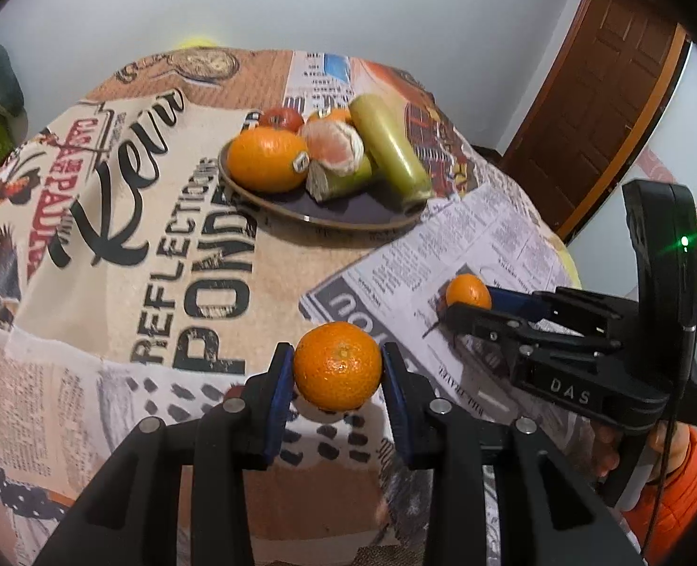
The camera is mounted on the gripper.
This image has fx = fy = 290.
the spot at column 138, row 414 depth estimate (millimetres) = 107
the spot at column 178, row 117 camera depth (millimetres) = 256
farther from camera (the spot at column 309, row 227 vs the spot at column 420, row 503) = spot at column 309, row 227
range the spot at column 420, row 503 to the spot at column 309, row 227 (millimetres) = 198
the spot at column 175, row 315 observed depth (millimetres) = 147
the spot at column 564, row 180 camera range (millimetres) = 1454
